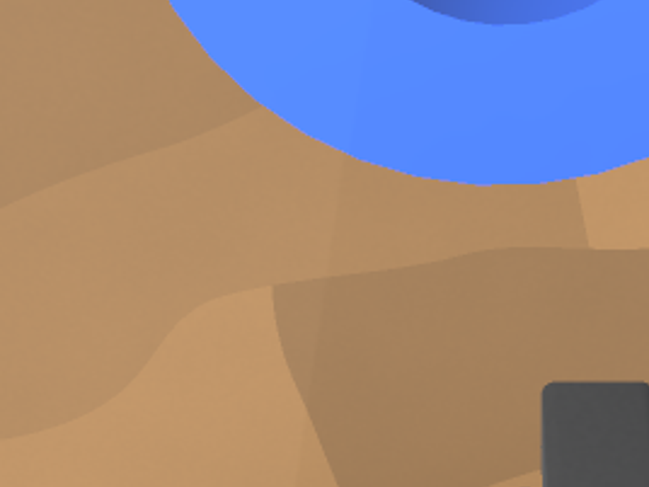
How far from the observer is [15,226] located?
0.175 metres

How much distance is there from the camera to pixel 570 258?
0.566ft

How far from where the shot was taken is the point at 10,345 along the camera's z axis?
184 millimetres

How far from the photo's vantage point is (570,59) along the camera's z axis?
0.138 metres
